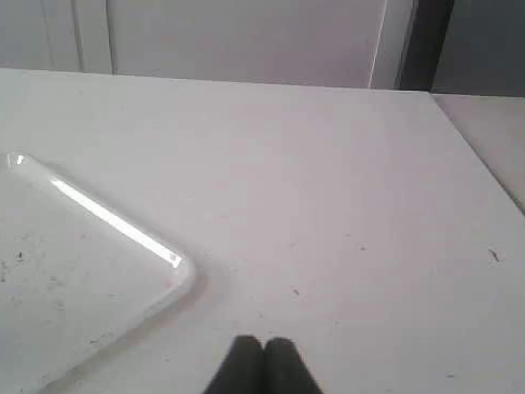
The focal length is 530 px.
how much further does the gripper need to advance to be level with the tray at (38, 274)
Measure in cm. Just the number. 23.6
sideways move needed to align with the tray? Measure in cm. 15.1 left
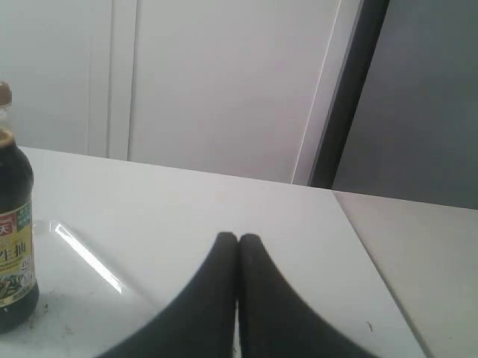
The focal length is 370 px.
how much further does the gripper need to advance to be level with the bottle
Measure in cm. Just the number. 17.7
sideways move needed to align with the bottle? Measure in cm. 19.6 left
